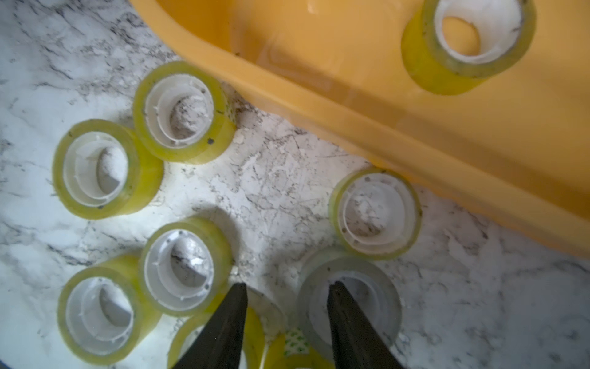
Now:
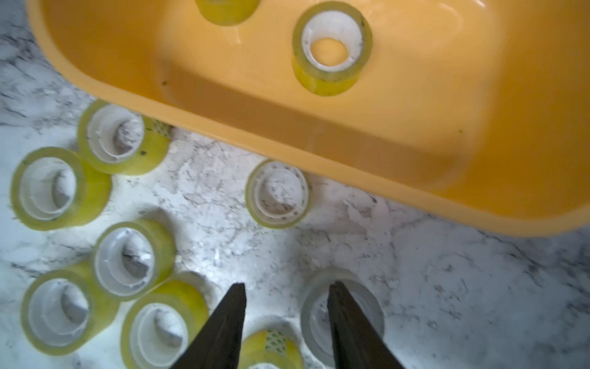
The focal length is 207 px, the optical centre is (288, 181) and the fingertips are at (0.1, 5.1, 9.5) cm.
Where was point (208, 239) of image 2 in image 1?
[271, 252]
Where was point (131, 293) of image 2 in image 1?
[183, 308]
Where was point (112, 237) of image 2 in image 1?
[164, 238]
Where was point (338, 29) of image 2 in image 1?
[481, 4]
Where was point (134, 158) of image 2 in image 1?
[199, 146]
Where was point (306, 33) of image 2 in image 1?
[440, 5]
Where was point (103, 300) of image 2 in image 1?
[149, 309]
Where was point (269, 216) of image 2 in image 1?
[356, 239]
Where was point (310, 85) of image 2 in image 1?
[426, 78]
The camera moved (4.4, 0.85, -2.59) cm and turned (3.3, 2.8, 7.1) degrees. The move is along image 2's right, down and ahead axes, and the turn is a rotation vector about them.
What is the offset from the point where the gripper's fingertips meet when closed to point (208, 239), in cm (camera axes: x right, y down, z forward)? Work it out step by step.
Match in image 1: (271, 252)
Lens distortion: small
Corrected for the turn = (271, 252) rotated by (-3.3, -2.8, -7.1) degrees = (270, 268)
Disparity in x = 270 - 208 = 62 px
Pixels from centre = 270 - 288 = -18 px
Depth = (focal length * move right - pixels from centre * move ahead) / disparity = (207 * 4.4 - (-18) * (-2.59)) / 62 = (910.8 - 46.62) / 62 = 864.18 / 62 = 13.9 cm
Right of the camera ≈ -5.4 cm
Down from the camera ≈ 3.6 cm
From the fingertips = (right, down, depth) - fingertips = (-5.4, 3.6, 13.9) - (0.1, 5.1, 9.5) = (-5.5, -1.5, 4.4) cm
Between the fingers? no
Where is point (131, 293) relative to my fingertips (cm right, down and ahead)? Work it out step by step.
Match in image 1: (183, 308)
Lens distortion: small
Corrected for the turn = (183, 308) rotated by (-3.3, -2.8, -7.1) degrees = (184, 342)
Disparity in x = 184 - 131 = 53 px
Pixels from centre = 184 - 288 = -104 px
Depth = (focal length * move right - pixels from centre * move ahead) / disparity = (207 * 4.4 - (-104) * (-2.59)) / 53 = (910.8 - 269.36) / 53 = 641.44 / 53 = 12.1 cm
Right of the camera ≈ -9.2 cm
Down from the camera ≈ 6.1 cm
From the fingertips = (right, down, depth) - fingertips = (-9.2, 6.1, 12.1) - (0.1, 5.1, 9.5) = (-9.3, 1.0, 2.6) cm
Between the fingers? no
